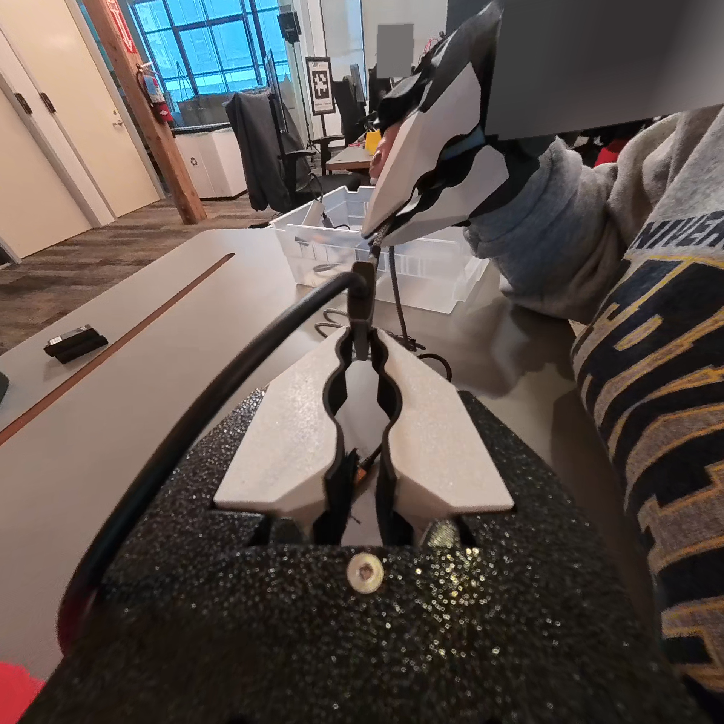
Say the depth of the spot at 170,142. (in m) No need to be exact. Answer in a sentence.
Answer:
The distance between the camera and the spot at 170,142 comes out to 2.92 m.
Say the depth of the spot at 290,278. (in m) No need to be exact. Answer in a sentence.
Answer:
The spot at 290,278 appears at a camera distance of 0.53 m.
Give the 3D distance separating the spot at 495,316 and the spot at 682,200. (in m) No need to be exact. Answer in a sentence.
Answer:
Taking depth into account, the spot at 495,316 and the spot at 682,200 are 0.20 m apart.
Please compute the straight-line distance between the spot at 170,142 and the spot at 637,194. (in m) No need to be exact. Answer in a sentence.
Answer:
The direct distance between the spot at 170,142 and the spot at 637,194 works out to 3.91 m.
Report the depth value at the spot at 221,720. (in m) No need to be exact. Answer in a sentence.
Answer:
Relative to the camera, the spot at 221,720 sits at a depth of 0.04 m.
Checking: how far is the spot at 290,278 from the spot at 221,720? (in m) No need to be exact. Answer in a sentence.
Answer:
Measured point to point, the spot at 290,278 and the spot at 221,720 are 0.54 m apart.
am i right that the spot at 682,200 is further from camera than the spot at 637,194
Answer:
no
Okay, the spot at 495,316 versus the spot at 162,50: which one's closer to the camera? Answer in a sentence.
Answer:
Between the spot at 495,316 and the spot at 162,50, the lens is nearest to the spot at 495,316.
